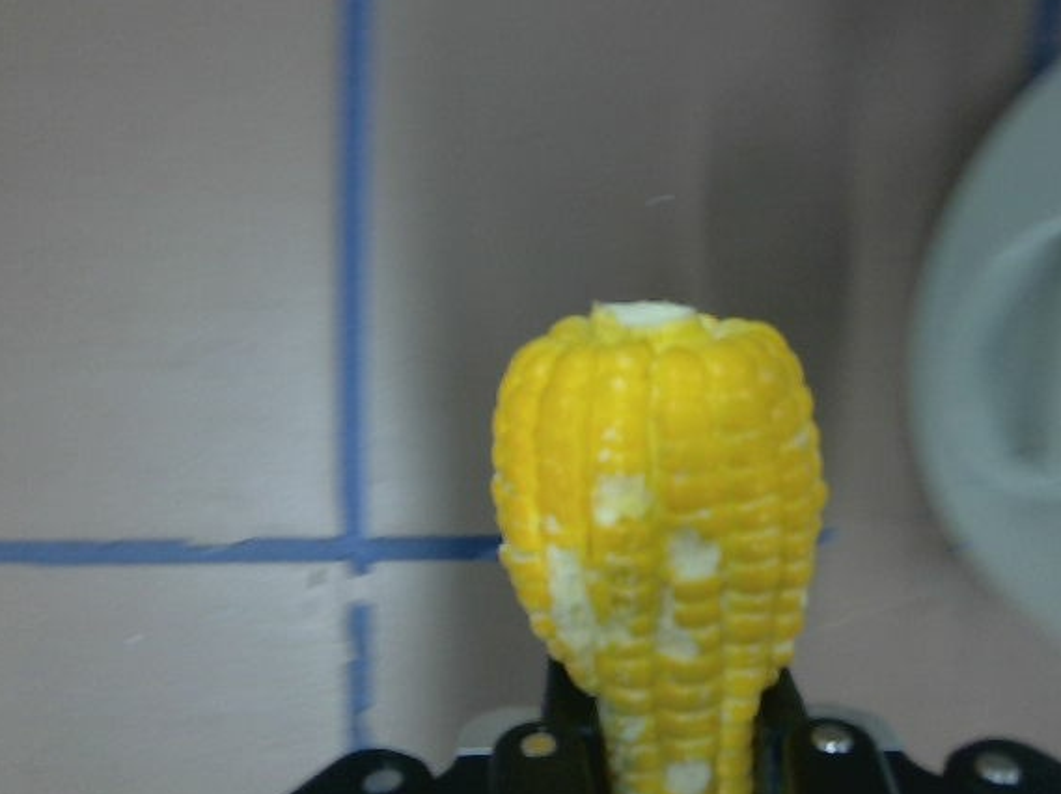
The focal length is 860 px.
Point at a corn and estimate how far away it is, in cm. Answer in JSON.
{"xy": [657, 489], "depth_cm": 11.3}
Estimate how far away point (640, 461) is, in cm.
11.2
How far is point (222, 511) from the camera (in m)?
0.316
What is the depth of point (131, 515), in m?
0.315
